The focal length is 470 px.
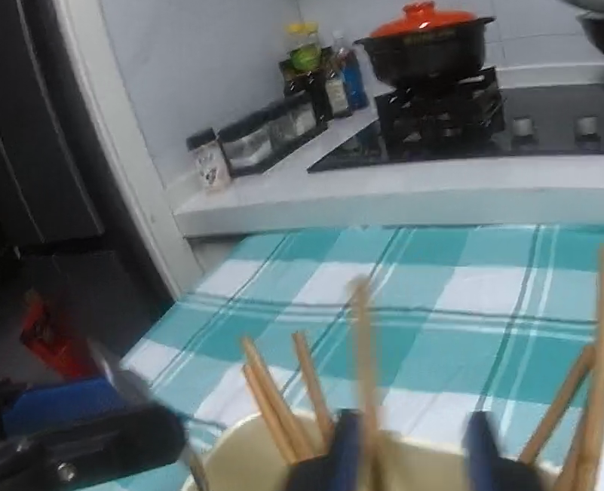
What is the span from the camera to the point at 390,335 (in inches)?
15.90

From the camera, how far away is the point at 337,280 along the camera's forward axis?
1.710 ft

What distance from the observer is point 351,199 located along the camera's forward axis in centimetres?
59.3

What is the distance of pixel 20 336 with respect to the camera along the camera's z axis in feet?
5.207

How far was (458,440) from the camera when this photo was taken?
276 mm

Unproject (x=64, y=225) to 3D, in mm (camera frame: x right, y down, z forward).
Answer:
(-581, -62, 1020)

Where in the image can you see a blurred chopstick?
(370, 382)

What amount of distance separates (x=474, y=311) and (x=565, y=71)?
73.4cm

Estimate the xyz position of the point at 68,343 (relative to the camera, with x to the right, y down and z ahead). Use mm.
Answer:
(-893, 328, 1560)

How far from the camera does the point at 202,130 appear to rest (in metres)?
0.810

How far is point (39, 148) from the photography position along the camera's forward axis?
0.904 m

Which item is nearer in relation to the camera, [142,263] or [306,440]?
[306,440]

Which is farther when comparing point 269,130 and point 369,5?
point 369,5

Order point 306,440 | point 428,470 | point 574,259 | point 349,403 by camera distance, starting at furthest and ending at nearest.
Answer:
point 574,259
point 349,403
point 306,440
point 428,470

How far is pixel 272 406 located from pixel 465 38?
2.202ft

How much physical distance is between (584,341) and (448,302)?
13.7 centimetres

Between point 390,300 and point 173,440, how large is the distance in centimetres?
35.2

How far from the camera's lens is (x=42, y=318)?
161.7 centimetres
